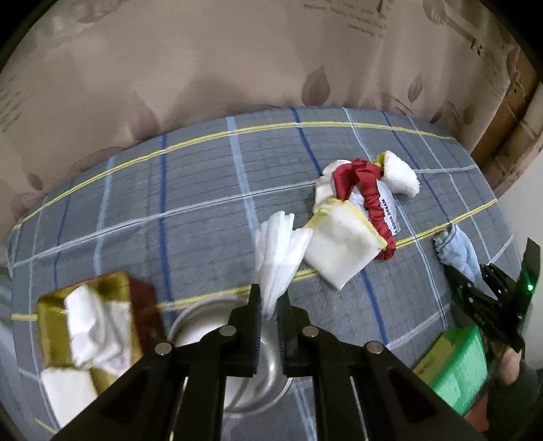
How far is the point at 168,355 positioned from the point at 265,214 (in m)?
0.191

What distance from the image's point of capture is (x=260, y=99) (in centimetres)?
28.0

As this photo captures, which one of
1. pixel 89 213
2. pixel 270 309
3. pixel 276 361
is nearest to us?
pixel 270 309

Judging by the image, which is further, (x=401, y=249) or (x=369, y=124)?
(x=369, y=124)

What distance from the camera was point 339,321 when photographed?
0.614 feet

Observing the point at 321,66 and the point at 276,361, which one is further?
the point at 321,66

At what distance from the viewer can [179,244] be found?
0.214m

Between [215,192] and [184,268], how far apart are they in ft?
0.323

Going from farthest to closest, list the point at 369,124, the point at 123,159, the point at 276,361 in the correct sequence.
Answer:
the point at 369,124, the point at 123,159, the point at 276,361

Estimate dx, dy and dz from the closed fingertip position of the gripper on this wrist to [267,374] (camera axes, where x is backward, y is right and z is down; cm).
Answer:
(-0.3, 0.0, 7.3)

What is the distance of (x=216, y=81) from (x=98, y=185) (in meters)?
0.238

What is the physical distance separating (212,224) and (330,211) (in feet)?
0.413

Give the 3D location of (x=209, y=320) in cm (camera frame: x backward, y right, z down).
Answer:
(-15.0, -4.6, 6.9)

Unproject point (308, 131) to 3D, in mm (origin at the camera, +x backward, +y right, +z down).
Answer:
(-292, 63, -159)

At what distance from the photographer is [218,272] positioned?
0.672 feet

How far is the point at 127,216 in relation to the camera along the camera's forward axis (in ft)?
0.738

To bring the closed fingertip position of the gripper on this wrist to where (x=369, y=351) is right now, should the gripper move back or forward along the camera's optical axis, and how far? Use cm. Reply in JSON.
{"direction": "back", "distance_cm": 7.1}

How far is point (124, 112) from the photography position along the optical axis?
8.29 inches

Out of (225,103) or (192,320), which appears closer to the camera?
(192,320)

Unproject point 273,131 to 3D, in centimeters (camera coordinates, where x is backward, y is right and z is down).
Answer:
(-28.4, 0.9, -15.2)

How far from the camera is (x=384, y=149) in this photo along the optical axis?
0.981 ft

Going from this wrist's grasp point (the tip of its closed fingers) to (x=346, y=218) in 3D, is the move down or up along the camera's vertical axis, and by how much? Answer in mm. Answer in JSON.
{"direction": "up", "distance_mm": 48}

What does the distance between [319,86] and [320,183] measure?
19.1 cm

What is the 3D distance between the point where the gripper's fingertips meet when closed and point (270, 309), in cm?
2.2

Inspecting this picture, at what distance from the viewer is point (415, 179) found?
0.222m

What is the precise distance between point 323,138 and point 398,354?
31.3cm

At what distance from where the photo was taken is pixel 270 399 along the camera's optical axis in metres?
0.145
